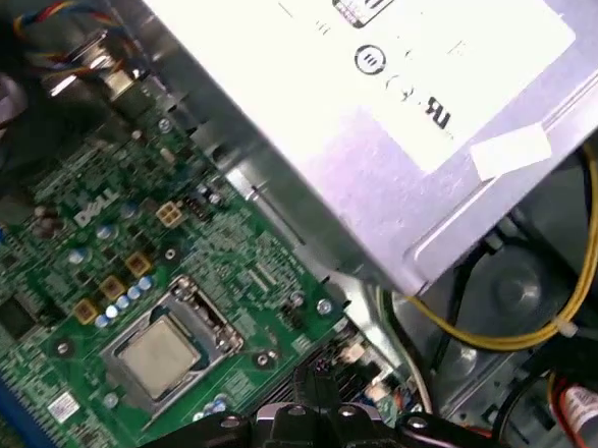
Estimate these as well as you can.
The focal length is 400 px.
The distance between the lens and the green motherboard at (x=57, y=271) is 8.4 in.
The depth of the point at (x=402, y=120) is 3.2 in.
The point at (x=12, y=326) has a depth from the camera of 8.2 in.
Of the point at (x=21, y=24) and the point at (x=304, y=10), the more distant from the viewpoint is the point at (x=21, y=24).
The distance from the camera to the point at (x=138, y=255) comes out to 8.2 in.
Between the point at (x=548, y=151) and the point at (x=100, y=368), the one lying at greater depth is the point at (x=100, y=368).
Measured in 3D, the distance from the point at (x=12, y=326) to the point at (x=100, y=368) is 2.0 in.
